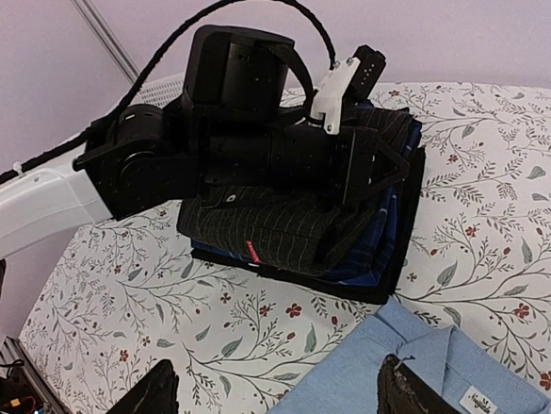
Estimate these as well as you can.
Query: I'd like the distance from the camera to the black pinstripe shirt at [281, 226]. Use inches. Format: JSON
Result: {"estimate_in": 10.8}
Query: I'd like the distance from the camera to the spot at [118, 173]. Use inches. Format: JSON
Result: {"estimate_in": 7.7}
Query: I'd like the distance from the camera to the spot at [336, 233]. Use inches. Format: JSON
Result: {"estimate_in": 10.6}
Query: I'd like the distance from the camera to the spot at [333, 349]. Use inches. Format: JSON
Result: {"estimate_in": 10.9}
Query: I'd like the distance from the camera to the spot at [372, 402]. Use inches. Format: JSON
Result: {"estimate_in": 9.0}
Query: I'd like the distance from the camera to the spot at [528, 166]. Use inches. Format: JSON
Result: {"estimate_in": 12.6}
Query: I want to know how far the spot at [128, 117] is from the black pinstripe shirt at [281, 226]. Use inches. Format: JSON
Result: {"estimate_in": 6.0}
